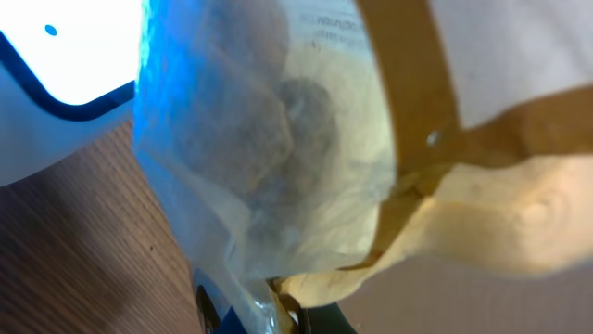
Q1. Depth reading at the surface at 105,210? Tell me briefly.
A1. It's roughly 18.7 cm from the lens.

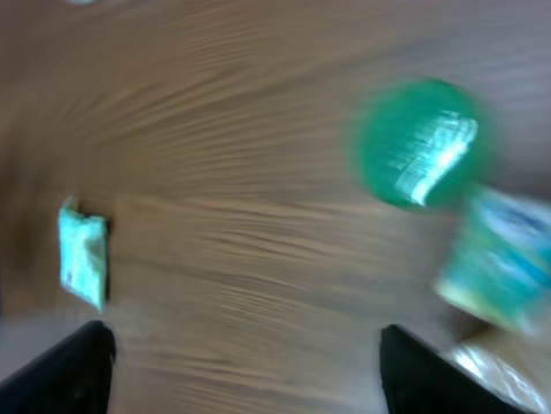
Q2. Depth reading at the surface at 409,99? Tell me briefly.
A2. It's roughly 18.5 cm from the lens.

